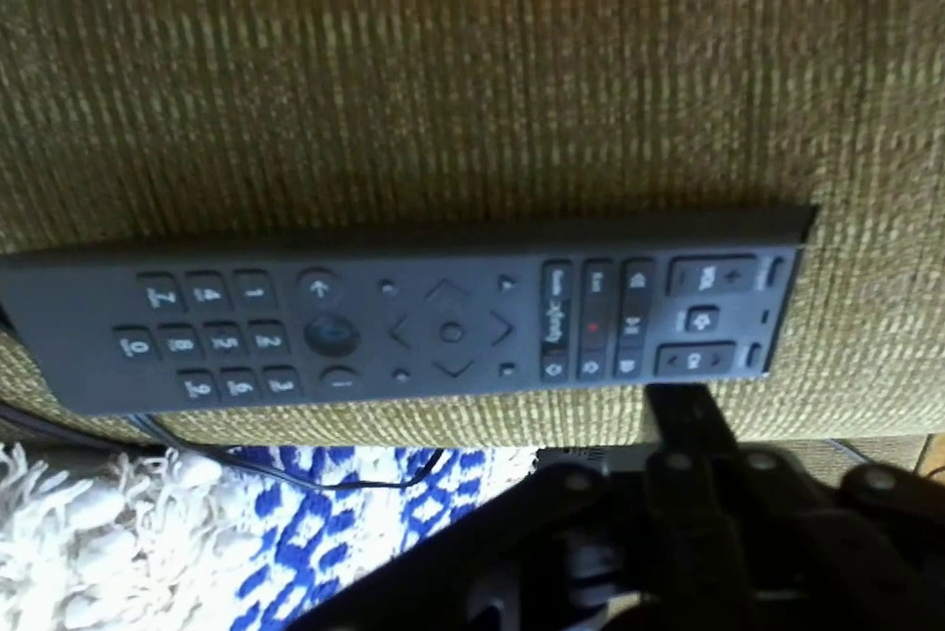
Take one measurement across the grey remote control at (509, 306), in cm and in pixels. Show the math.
Real span ≈ 16.9 cm
Opposite edges: (21, 335), (788, 291)
Apparent span = sqrt((788 - 21)^2 + (335 - 291)^2) = 768 px
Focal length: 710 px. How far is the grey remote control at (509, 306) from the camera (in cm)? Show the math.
Distance from the camera = focal length * real span / apparent span = 710 * 16.9 / 768 = 15.6 cm
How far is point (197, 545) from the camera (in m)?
0.259
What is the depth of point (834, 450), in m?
0.534
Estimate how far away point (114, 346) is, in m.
0.157
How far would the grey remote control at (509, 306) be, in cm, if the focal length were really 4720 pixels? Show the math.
Distance from the camera = focal length * real span / apparent span = 4720 * 16.9 / 768 = 103.9 cm
